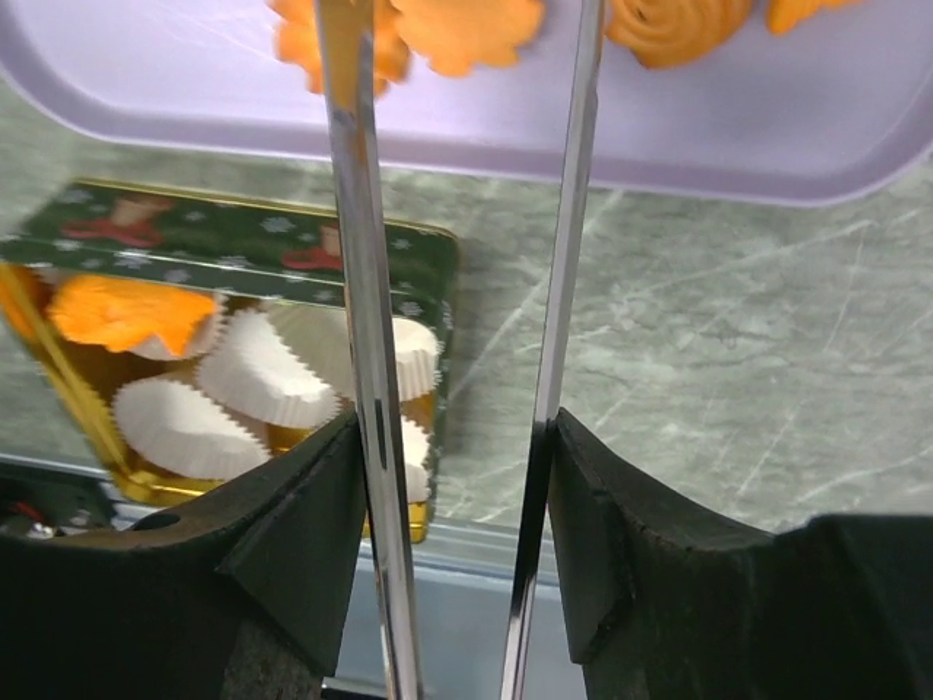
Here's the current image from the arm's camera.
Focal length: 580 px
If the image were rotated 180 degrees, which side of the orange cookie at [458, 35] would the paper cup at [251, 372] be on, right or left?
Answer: Right.
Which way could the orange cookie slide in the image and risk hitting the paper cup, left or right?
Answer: Left.
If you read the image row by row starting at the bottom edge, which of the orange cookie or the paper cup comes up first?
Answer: The paper cup.
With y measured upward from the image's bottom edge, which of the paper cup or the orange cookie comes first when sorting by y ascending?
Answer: The paper cup.
